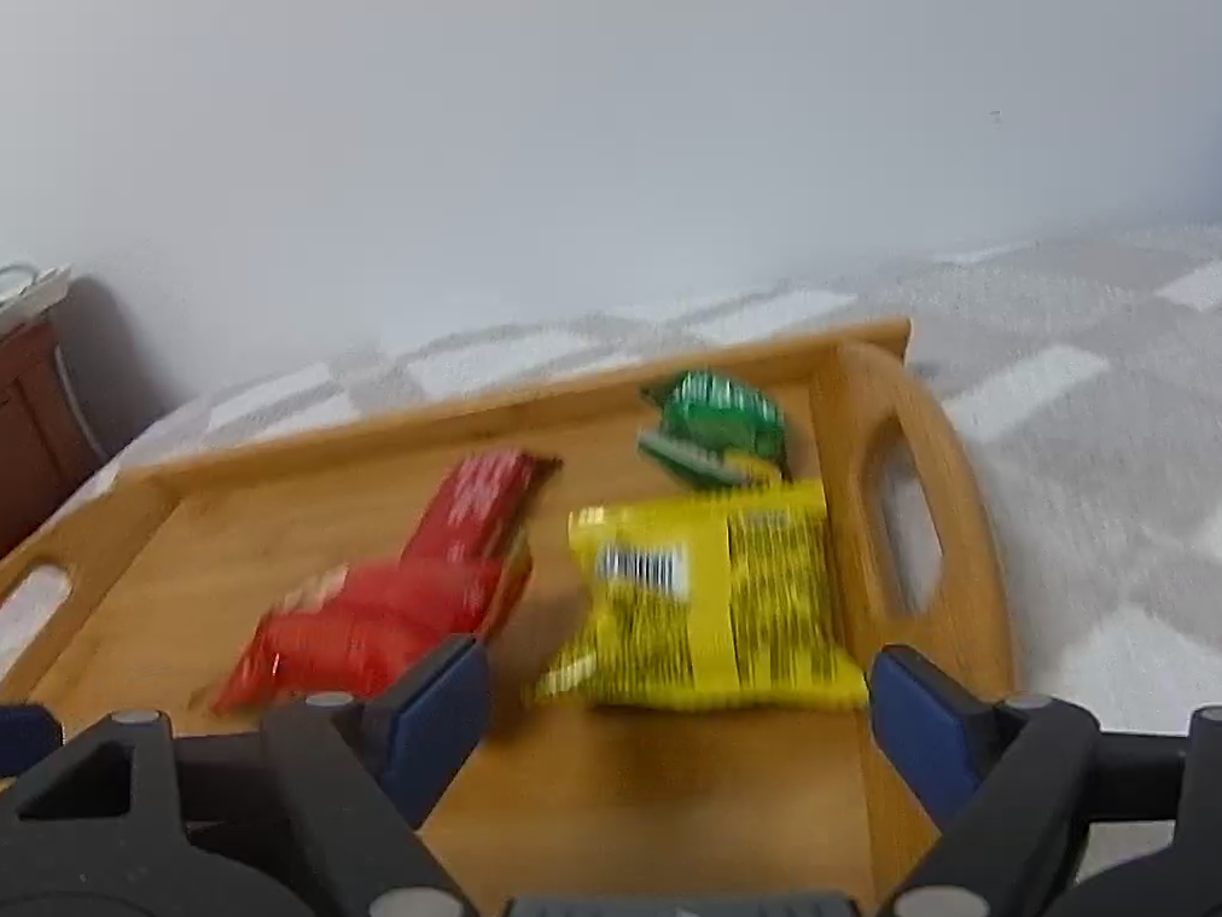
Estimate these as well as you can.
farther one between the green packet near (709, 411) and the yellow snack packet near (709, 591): green packet
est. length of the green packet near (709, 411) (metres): 0.04
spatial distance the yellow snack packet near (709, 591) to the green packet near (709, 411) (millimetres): 72
